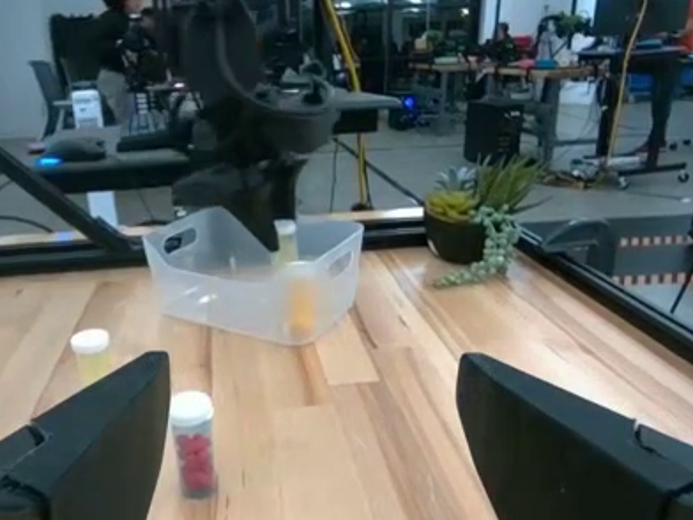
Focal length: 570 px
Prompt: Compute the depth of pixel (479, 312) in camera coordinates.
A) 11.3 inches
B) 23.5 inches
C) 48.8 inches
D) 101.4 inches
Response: B

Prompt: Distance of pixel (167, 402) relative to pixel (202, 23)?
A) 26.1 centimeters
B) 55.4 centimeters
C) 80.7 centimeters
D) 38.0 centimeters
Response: D

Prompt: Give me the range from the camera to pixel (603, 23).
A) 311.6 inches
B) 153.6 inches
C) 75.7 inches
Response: B

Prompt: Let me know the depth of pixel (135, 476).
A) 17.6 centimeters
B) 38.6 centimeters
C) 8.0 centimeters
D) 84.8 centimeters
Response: C

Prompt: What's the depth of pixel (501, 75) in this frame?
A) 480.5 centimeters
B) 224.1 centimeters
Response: A

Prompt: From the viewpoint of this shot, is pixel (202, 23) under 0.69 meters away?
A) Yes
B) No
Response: A

